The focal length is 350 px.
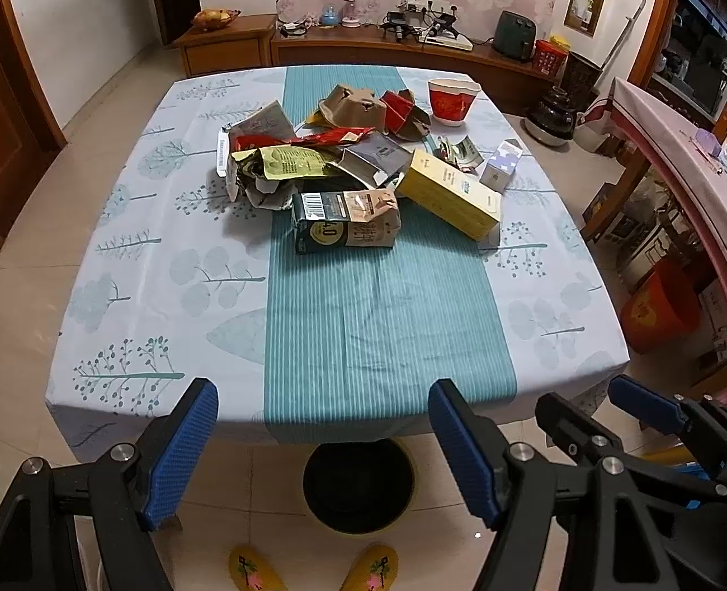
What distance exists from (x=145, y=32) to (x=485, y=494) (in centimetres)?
374.6

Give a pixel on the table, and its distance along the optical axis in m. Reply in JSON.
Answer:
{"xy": [333, 327], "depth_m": 0.307}

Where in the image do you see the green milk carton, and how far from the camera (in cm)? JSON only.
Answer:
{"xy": [344, 222], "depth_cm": 32.2}

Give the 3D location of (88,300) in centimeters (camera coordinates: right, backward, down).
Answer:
(-29.8, -28.9, 0.7)

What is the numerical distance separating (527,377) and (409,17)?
2183mm

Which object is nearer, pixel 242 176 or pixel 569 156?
pixel 242 176

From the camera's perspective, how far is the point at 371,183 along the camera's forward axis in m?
0.354

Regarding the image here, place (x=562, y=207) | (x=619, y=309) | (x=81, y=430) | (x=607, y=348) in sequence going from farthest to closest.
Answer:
(x=619, y=309)
(x=562, y=207)
(x=607, y=348)
(x=81, y=430)

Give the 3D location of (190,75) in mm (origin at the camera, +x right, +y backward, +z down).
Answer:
(-870, -1367, -1162)

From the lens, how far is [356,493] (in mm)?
658

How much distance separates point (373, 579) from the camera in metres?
0.638

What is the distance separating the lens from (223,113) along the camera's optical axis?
47.3 centimetres

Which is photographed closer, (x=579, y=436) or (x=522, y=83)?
(x=579, y=436)

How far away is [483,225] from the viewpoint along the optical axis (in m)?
0.357

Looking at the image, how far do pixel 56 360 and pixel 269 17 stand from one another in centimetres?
195.4

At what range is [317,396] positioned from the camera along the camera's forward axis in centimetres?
27.4

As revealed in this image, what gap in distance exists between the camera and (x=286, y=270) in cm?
33.2

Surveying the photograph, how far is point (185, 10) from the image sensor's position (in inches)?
81.74

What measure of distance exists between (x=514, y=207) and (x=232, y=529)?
0.953m
